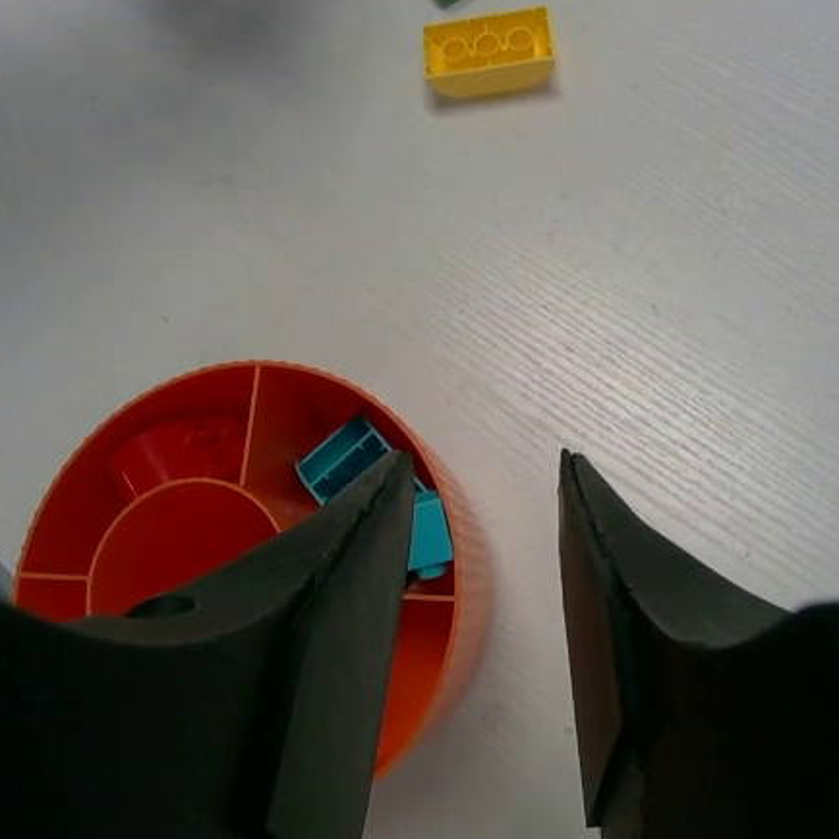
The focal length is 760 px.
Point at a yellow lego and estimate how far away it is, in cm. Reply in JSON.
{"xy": [491, 55], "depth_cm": 36.4}
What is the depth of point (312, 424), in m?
0.283
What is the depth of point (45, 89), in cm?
41.7
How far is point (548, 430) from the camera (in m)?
0.334
